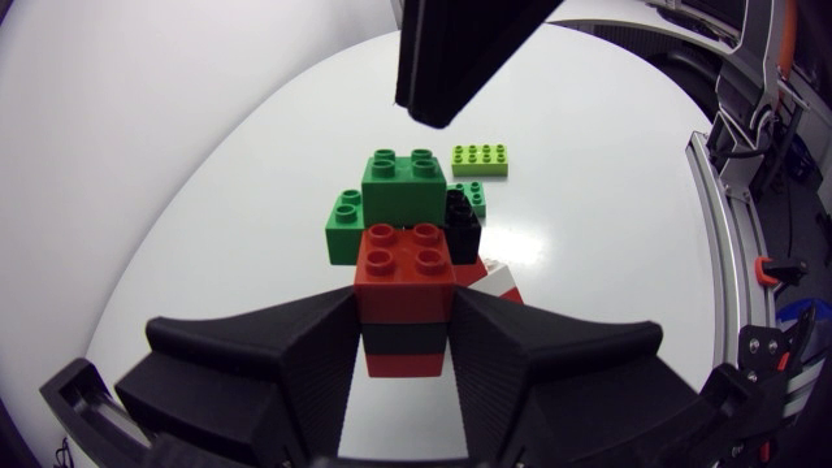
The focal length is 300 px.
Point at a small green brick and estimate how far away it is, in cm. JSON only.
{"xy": [345, 225], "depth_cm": 12.0}
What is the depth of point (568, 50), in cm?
49.5
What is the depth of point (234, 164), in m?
0.488
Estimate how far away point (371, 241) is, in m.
0.108
